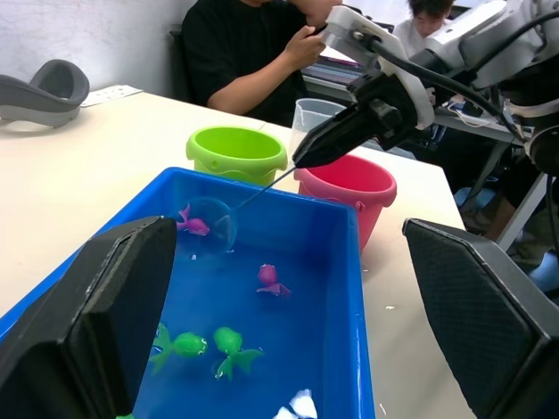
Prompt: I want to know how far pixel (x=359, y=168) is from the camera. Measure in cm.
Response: 45.2cm

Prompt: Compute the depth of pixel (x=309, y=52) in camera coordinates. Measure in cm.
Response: 92.5cm

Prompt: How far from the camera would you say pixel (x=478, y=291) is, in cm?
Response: 6.6cm

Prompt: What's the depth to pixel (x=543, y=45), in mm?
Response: 270mm

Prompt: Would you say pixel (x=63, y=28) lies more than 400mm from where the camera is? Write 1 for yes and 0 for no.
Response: 1

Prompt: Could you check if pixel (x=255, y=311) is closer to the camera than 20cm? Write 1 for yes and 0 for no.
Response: 0

